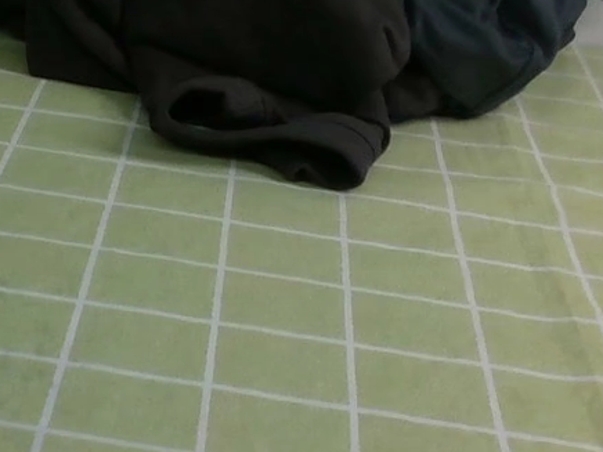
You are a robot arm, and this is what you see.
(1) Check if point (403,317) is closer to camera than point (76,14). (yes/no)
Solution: yes
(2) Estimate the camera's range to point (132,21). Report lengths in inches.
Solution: 23 inches
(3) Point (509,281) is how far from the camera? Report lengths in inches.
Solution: 20 inches
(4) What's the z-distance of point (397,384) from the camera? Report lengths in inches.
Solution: 17 inches
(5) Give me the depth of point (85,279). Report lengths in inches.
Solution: 18 inches
